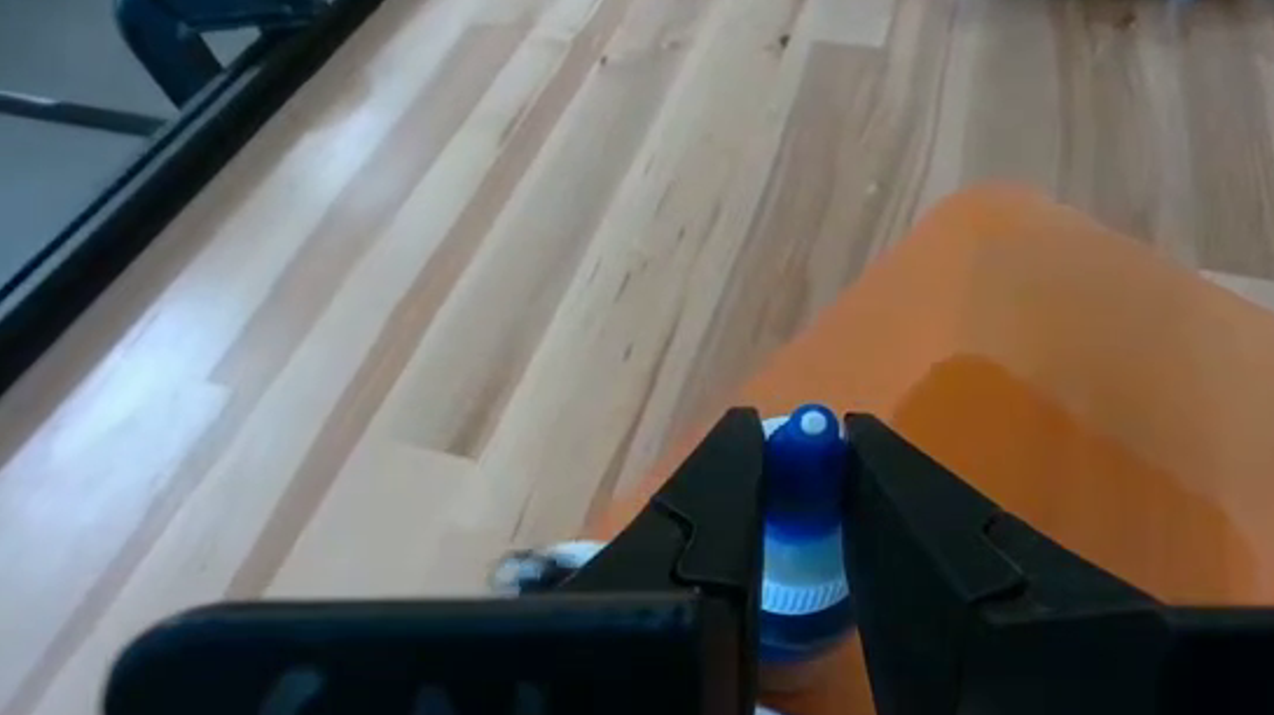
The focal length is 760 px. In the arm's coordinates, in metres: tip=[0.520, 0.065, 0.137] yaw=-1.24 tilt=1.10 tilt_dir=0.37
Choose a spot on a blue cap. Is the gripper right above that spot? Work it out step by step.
Blue cap: at (809, 456)
Where the gripper would land: (818, 699)
Offset right in the picture ≈ -0.001 m
Offset up in the picture ≈ -0.006 m (measured parallel to the ground, though from here the point appears above the landing spot)
Picture right, in the arm's axes = (cos(yaw), sin(yaw)) = (cos(-1.24), sin(-1.24)) = (0.325, -0.946)
Picture up, in the arm's axes = (-sin(yaw), cos(yaw)) = (0.946, 0.325)
Move = offset right × picture right + offset up × picture up = -0.001 × (0.325, -0.946) + (-0.006) × (0.946, 0.325) = (-0.006, -0.001) m
Target = tip + move = (0.520, 0.065) + (-0.006, -0.001) = (0.514, 0.064) m
Distance to move = √((-0.006)² + (-0.001)²) = 0.006 m
Lined up (within 0.02 m)? 0.006 < 0.02, so yes
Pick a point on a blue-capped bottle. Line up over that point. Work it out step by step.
Blue-capped bottle: at (800, 508)
Where the gripper would land: (818, 699)
Offset right in the picture ≈ -0.002 m
Offset up in the picture ≈ -0.010 m (measured parallel to the ground, though from here the point appears above the landing spot)
Picture right, in the arm's axes = (cos(yaw), sin(yaw)) = (cos(-1.24), sin(-1.24)) = (0.325, -0.946)
Picture up, in the arm's axes = (-sin(yaw), cos(yaw)) = (0.946, 0.325)
Move = offset right × picture right + offset up × picture up = -0.002 × (0.325, -0.946) + (-0.010) × (0.946, 0.325) = (-0.010, -0.001) m
Target = tip + move = (0.520, 0.065) + (-0.010, -0.001) = (0.510, 0.064) m
Distance to move = √((-0.010)² + (-0.001)²) = 0.010 m
Lined up before moving (within 0.02 m)? 0.010 < 0.02, so yes
